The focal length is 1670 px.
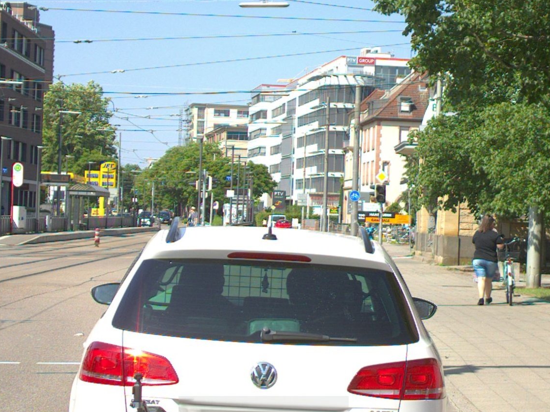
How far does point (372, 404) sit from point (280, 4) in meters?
51.1

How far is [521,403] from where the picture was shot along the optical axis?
46.0ft

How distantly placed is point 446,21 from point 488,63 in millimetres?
1213

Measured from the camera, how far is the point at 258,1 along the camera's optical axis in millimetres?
57150

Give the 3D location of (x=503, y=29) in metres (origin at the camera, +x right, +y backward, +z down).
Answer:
(3.40, -24.80, -2.62)

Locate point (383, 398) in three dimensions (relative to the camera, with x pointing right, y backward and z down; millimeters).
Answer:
(443, -6754, 776)

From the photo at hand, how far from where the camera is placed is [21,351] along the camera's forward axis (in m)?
17.6

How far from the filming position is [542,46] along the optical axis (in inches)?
1118

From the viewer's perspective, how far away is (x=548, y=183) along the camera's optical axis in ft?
127

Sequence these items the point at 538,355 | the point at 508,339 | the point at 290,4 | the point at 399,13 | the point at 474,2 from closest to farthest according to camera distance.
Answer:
1. the point at 538,355
2. the point at 508,339
3. the point at 474,2
4. the point at 399,13
5. the point at 290,4

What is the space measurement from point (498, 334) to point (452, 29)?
282 inches

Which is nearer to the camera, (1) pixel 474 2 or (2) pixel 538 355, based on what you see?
(2) pixel 538 355

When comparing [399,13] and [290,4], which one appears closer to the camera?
[399,13]

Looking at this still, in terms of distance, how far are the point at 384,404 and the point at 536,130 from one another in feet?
108

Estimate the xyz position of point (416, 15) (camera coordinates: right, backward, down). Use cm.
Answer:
(228, -2680, -305)

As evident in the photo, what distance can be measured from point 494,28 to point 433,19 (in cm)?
259

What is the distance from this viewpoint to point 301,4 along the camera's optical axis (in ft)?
188

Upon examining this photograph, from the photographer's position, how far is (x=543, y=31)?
28.3 meters

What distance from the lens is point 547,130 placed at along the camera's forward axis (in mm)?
38364

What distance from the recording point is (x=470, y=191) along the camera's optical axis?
52.2 meters

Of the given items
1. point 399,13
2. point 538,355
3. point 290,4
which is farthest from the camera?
point 290,4

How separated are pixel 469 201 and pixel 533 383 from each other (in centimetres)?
3660
